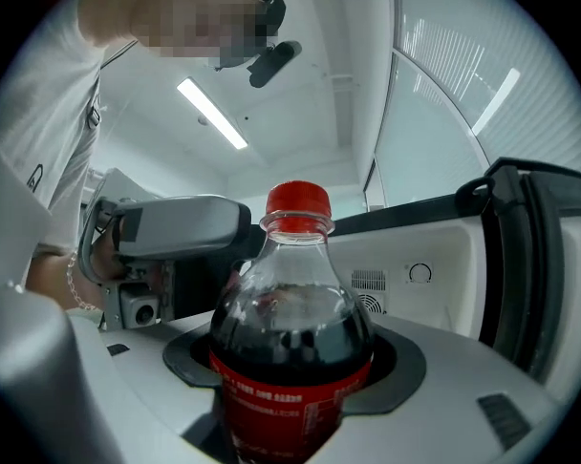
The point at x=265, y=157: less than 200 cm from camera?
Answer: No
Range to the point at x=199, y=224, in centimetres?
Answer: 5.7 cm
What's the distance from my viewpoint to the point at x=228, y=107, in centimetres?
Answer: 165.2 cm
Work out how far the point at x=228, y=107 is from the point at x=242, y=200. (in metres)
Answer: 1.689 m
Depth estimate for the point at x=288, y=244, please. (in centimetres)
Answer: 7.6 cm
